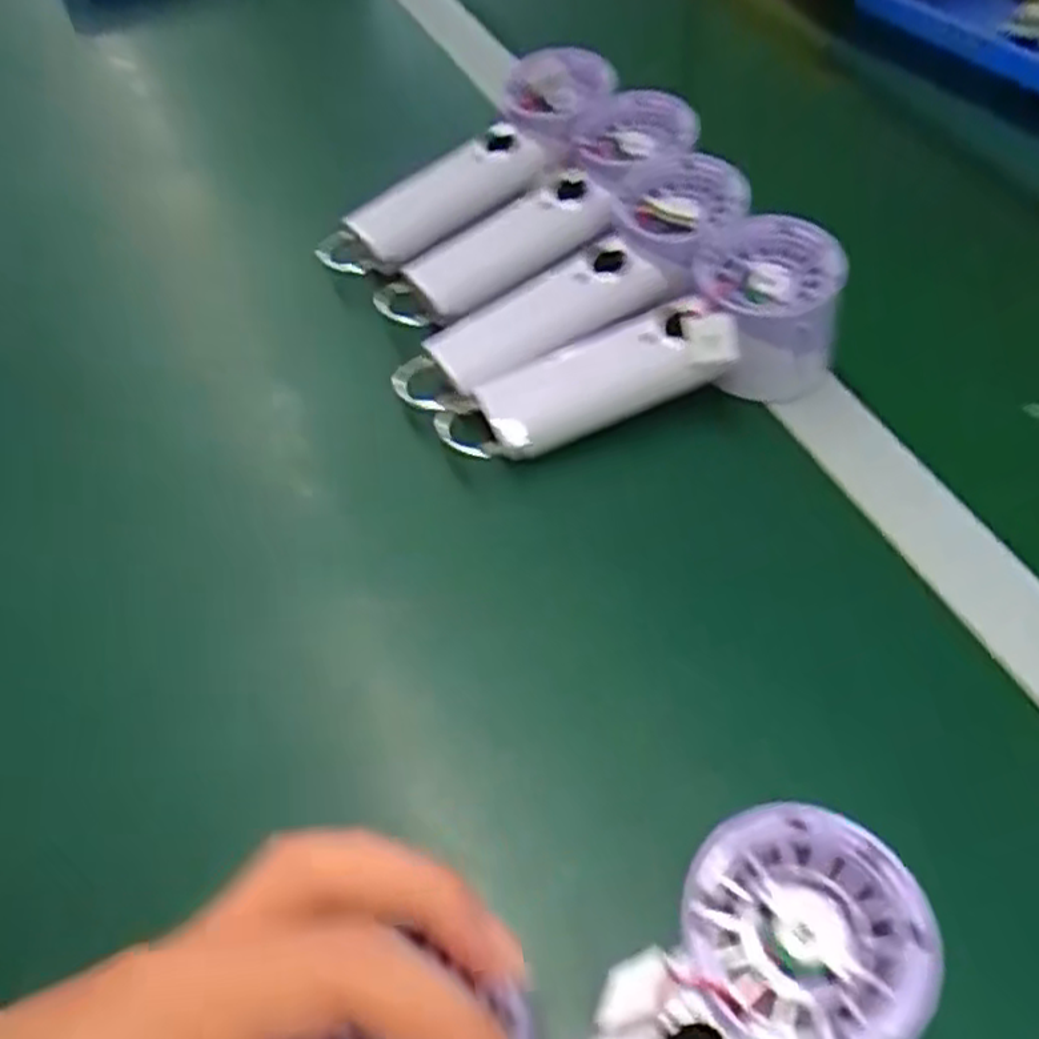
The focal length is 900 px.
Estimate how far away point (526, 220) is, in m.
0.45
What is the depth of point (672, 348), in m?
0.39
